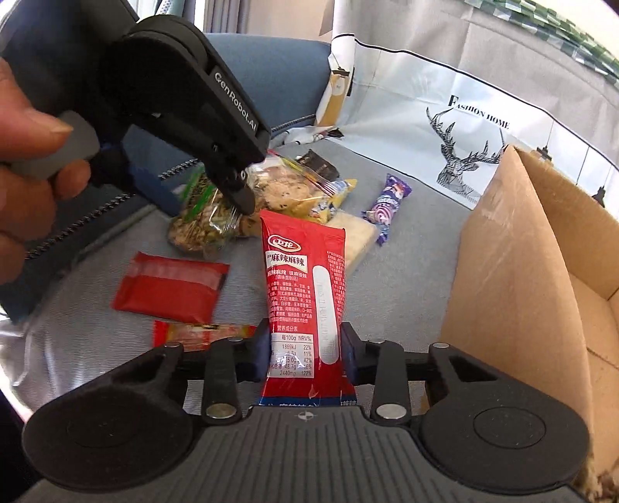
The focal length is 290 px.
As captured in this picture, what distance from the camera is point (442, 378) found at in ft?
0.225

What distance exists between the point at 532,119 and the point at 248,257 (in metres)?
0.560

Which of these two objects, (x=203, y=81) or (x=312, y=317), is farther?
(x=312, y=317)

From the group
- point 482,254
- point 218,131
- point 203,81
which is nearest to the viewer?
point 203,81

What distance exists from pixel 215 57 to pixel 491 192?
0.263 m

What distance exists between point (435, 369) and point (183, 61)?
0.431 ft

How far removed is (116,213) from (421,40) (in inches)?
23.14

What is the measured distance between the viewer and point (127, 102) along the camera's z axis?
0.305 ft

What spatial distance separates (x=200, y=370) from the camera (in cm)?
8.3

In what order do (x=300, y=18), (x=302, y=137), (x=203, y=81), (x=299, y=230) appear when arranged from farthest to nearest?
(x=300, y=18), (x=302, y=137), (x=299, y=230), (x=203, y=81)

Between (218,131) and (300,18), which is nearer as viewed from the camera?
(218,131)

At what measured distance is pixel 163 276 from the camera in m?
0.204

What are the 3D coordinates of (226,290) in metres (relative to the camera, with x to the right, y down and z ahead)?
(-0.061, 0.024, 0.215)

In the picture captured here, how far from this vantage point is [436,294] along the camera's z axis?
0.250 m

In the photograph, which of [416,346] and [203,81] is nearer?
[203,81]

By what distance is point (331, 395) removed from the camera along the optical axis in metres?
0.112

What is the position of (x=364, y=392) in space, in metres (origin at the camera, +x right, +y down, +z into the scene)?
(0.033, 0.076, 0.153)

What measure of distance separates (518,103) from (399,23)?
283 millimetres

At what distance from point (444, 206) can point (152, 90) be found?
1.238ft

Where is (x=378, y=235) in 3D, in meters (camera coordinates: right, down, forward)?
(0.069, -0.023, 0.269)

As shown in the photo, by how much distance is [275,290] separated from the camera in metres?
0.131

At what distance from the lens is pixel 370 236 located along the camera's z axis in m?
0.252

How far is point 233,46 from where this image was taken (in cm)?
27.5
